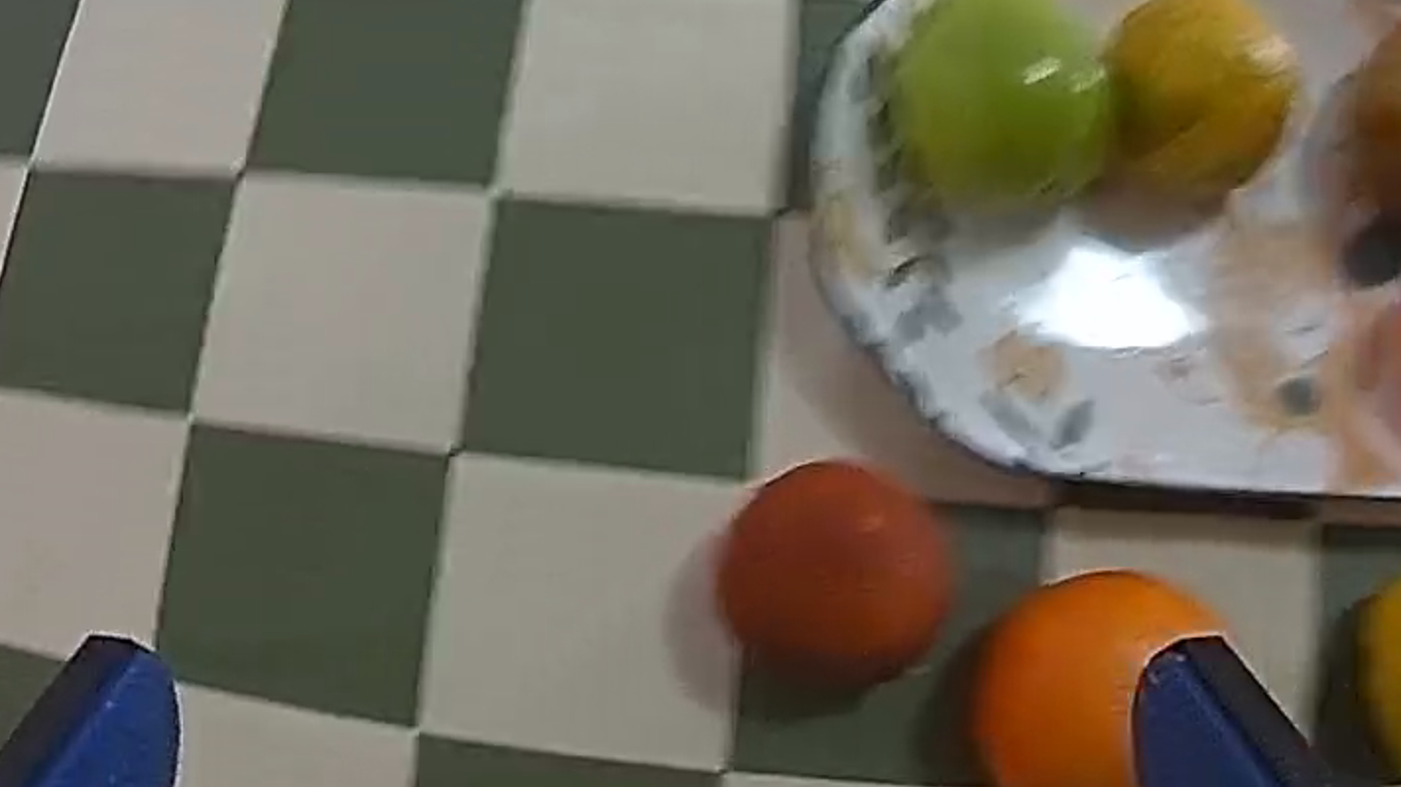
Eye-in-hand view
After a 90-degree counterclockwise rotation of the image, is the larger orange seen at <1059, 669> positioned above or below the reddish-brown fruit seen at <831, 573>?
A) above
B) below
Answer:
A
If the frame stays fixed, which way must the picture move to put the larger orange seen at <1059, 669> in the centre, left or right?
A) right
B) left
Answer:
B
If this photo were rotated 180 degrees, which would then sit nearer the bottom edge, the reddish-brown fruit seen at <831, 573> or the green apple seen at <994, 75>?
A) the reddish-brown fruit
B) the green apple
Answer:
B
If the arm reached for the image centre instead of the green apple, which way would it need to shift to reach the green apple, right or left?
A) left
B) right
Answer:
B
Would a person facing the camera need to reach to their left to get the green apple?
A) no
B) yes
Answer:
B
